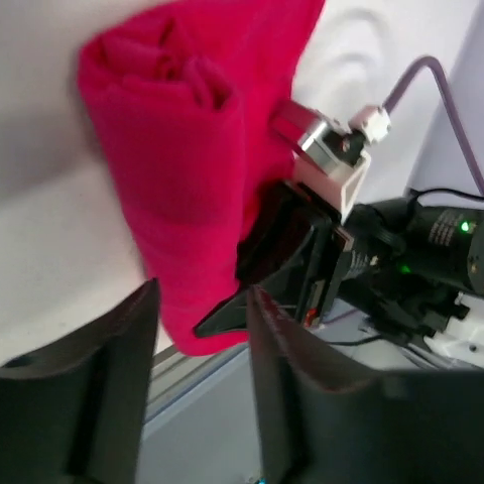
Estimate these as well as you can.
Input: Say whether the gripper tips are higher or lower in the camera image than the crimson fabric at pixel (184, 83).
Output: lower
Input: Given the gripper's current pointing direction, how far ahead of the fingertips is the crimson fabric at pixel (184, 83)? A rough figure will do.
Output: 0.06m
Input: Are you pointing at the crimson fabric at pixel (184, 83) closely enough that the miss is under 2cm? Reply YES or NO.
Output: NO
